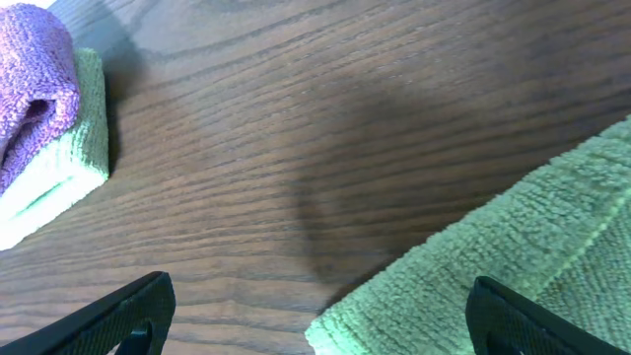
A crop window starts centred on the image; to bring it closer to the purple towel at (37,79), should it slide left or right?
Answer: left
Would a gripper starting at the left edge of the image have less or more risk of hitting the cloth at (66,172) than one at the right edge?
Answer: more
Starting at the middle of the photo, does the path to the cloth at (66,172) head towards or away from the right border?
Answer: away from
